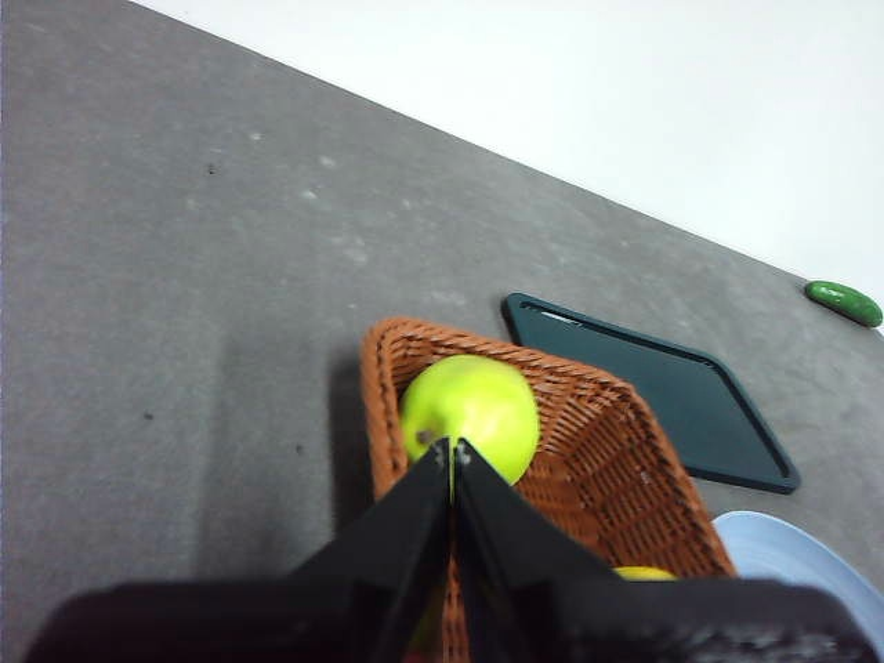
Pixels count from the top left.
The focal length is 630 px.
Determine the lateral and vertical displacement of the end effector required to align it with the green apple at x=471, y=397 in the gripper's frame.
right: 0.4 in, down: 2.3 in
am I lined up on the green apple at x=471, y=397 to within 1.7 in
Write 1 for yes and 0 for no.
0
